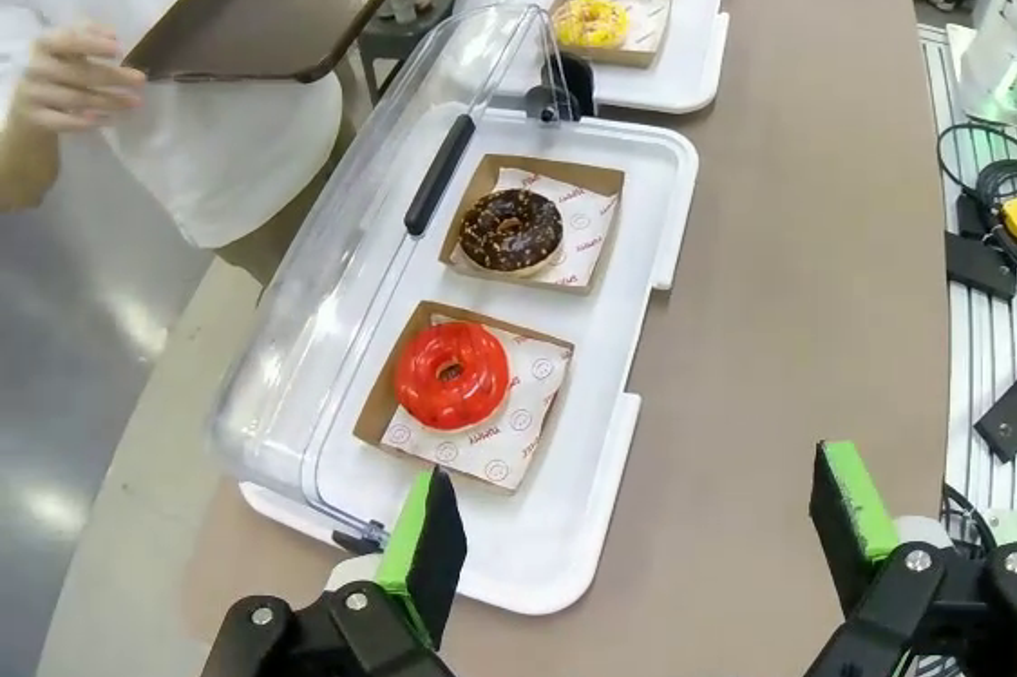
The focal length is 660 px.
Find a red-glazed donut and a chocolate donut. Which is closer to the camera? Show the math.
Red-glazed donut: pixel (453, 377), depth ≈ 51.1 cm
Chocolate donut: pixel (513, 232), depth ≈ 57.5 cm
Depths: 51.1 < 57.5
Answer: red-glazed donut
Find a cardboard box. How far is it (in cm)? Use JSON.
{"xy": [601, 180], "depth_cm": 61.2}
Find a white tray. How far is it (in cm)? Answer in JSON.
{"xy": [536, 540], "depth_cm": 45.4}
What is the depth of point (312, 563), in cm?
45.4
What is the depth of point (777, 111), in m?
0.675
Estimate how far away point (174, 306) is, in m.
1.733
